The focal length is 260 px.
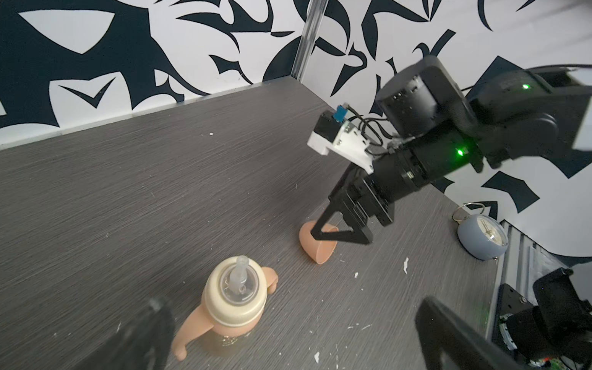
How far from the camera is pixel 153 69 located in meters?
0.506

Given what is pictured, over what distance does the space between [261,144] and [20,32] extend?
0.410 meters

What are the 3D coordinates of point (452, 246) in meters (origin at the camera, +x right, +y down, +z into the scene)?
(0.333, 0.121, 0.562)

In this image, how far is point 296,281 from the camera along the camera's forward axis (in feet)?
1.313

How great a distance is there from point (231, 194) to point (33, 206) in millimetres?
271

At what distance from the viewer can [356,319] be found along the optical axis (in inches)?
15.52

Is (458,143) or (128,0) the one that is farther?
(128,0)

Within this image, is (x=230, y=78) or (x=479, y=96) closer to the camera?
(x=479, y=96)

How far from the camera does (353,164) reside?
339 mm

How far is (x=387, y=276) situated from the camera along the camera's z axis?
459mm

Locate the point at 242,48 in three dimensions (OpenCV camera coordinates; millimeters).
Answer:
(-141, -335, 646)

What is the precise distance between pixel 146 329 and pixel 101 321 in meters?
0.286

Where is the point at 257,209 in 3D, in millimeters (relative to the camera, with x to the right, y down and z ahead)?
(-69, 39, 461)

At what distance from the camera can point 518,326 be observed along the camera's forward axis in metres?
0.428

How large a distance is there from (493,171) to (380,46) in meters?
0.426

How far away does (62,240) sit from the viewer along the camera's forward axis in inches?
13.07

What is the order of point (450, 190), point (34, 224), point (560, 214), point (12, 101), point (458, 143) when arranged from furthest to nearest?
1. point (450, 190)
2. point (560, 214)
3. point (12, 101)
4. point (34, 224)
5. point (458, 143)

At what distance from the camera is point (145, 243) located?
363mm

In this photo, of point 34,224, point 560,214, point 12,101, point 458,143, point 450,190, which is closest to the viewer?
point 458,143

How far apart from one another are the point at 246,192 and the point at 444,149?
0.327 m

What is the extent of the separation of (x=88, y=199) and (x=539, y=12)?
2.840 feet

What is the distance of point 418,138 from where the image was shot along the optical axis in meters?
0.286

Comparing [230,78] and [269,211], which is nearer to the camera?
[269,211]
